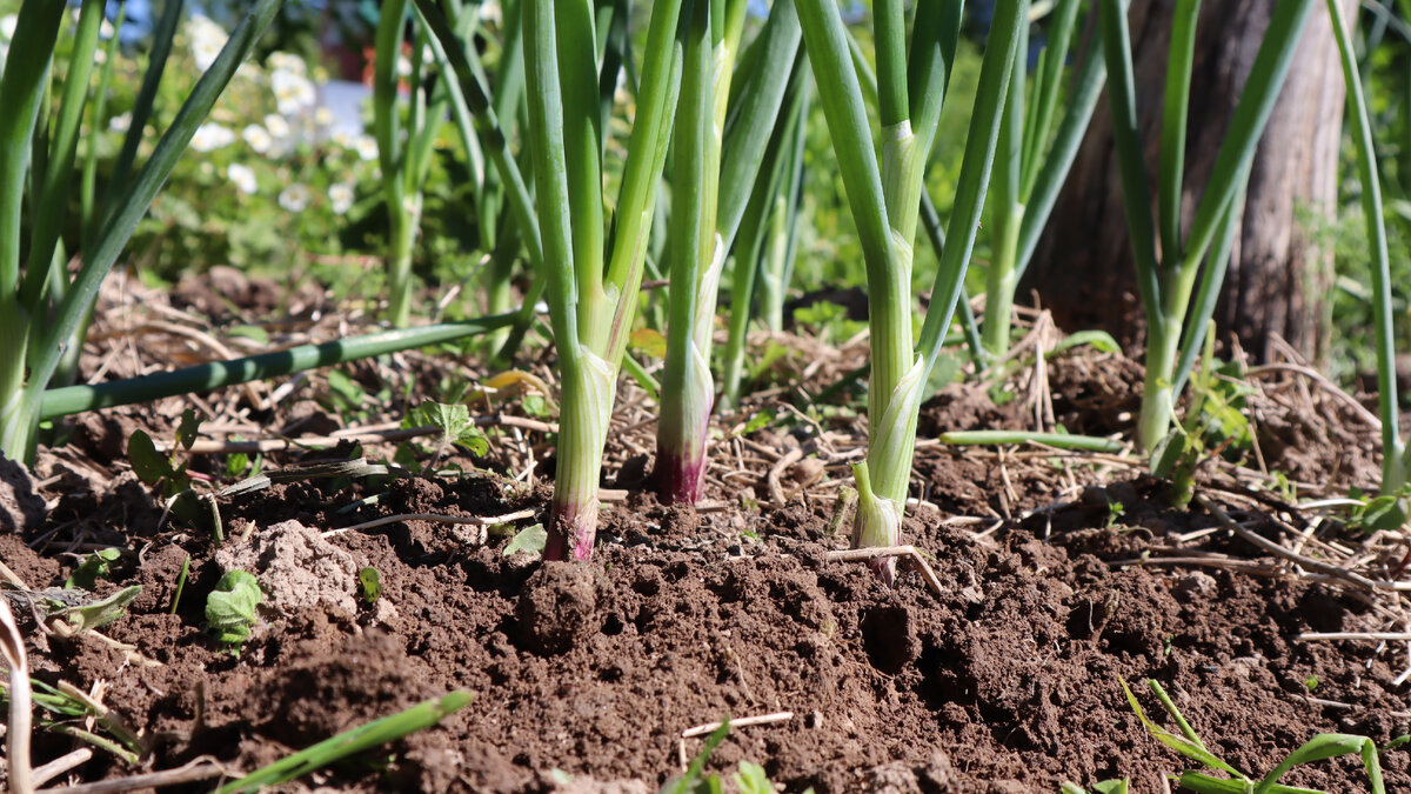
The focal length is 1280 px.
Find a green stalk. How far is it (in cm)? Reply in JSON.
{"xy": [255, 367], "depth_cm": 43.8}
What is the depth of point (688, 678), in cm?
35.5
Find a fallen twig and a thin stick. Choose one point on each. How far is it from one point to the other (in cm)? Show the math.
Fallen twig: at (436, 519), depth ≈ 40.2 cm
Thin stick: at (353, 436), depth ≈ 49.1 cm
Offset in the image plane ≈ 5.5 cm
Depth offset = 49.1 − 40.2 = 8.9 cm
Total distance = √(offset in the image plane² + depth offset²) = √(5.5² + 8.9²) = 10.5 cm
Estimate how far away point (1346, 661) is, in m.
0.43
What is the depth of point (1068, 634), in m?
0.41
